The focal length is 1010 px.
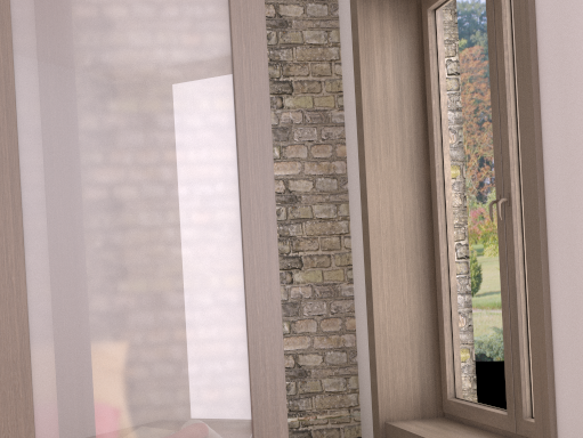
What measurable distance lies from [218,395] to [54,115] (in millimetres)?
892

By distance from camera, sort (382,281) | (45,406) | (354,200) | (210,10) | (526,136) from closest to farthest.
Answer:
(45,406) < (210,10) < (526,136) < (382,281) < (354,200)

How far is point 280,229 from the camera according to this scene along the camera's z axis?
5.78 metres

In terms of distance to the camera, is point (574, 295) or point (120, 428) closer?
point (120, 428)

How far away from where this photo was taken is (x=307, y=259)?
5807 mm

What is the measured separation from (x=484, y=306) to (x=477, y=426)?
0.62 m

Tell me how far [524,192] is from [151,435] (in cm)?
168

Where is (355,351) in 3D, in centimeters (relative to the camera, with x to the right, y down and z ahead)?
(37, 77, 583)

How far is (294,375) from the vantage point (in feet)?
18.8

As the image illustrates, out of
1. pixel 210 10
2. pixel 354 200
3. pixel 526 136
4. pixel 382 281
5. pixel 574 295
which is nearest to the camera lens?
pixel 210 10

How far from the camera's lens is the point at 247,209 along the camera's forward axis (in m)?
2.85

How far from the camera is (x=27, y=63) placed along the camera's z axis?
275 centimetres

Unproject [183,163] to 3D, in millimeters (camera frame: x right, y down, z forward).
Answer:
(-302, -153, 2828)

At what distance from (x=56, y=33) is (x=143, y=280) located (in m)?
0.71

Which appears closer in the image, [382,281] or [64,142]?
[64,142]

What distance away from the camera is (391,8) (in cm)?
556

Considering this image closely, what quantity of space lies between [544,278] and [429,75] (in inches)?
84.5

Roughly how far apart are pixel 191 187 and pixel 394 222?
9.12ft

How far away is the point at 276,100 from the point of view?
19.1 ft

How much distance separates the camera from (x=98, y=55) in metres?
2.80

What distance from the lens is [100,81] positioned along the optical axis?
2792 millimetres

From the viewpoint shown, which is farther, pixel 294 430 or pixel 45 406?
pixel 294 430

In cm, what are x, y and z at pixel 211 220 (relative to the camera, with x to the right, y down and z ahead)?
(-22, 1, 283)
